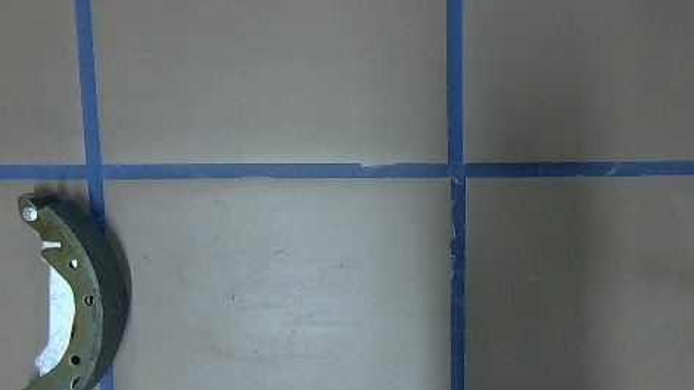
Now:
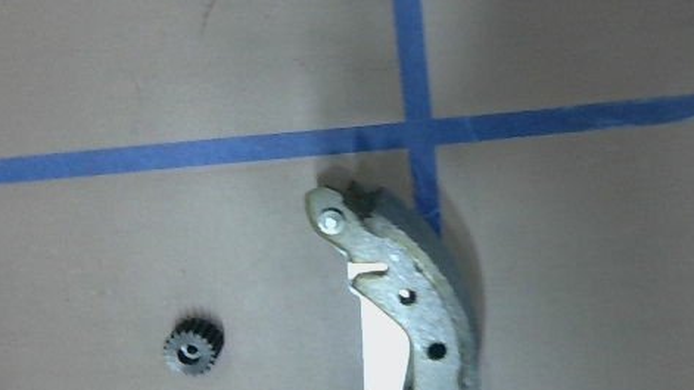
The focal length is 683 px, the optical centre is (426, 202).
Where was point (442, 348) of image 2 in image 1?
[92, 298]
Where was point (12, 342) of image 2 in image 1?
out of view
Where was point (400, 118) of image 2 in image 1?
[83, 162]
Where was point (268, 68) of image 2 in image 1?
[11, 129]
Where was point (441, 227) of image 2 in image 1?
[105, 229]
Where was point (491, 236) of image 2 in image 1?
[135, 236]
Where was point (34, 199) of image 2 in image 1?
out of view
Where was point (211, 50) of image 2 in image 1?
out of view
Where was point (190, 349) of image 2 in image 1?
out of view
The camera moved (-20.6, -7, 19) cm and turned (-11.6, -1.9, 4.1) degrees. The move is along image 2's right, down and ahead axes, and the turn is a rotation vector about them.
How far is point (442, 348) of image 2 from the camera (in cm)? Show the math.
In image 1: (92, 298)
Lens distortion: small
With the camera's turn undone = (92, 298) rotated by (11.6, 1.9, -4.1) degrees = (126, 181)
Shift in x = 126 - 442 = -316 px
Pixels from centre = 126 - 426 = -300 px
Depth = (focal length × move right - pixels from centre × move ahead) / shift = (683 × (-20.6) - (-300) × 19) / (-316) = (-14069.8 - (-5700)) / (-316) = -8369.8 / (-316) = 26.5 cm
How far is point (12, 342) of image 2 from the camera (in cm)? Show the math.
In image 1: out of view, so can't triangulate
Estimated depth ≈ 28.3 cm
